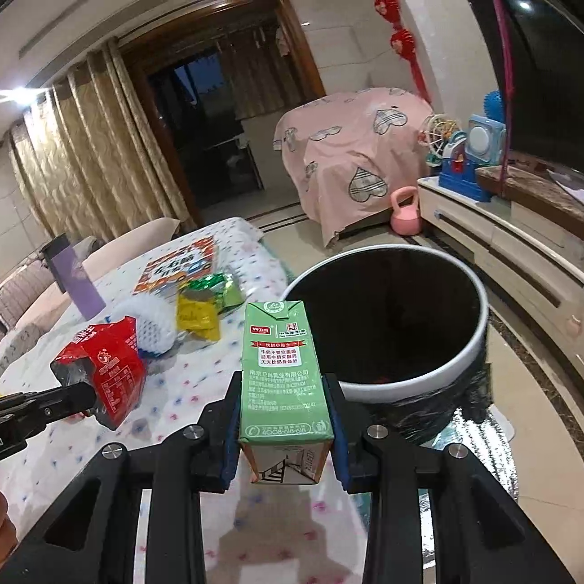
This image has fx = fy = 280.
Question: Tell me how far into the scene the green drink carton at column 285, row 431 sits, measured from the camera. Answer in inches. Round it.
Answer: Its depth is about 3 in.

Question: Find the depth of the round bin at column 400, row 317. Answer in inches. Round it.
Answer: That's 13 in.

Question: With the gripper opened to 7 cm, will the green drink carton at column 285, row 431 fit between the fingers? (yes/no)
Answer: yes

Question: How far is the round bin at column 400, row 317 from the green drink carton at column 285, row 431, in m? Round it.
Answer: It comes to 0.28 m.

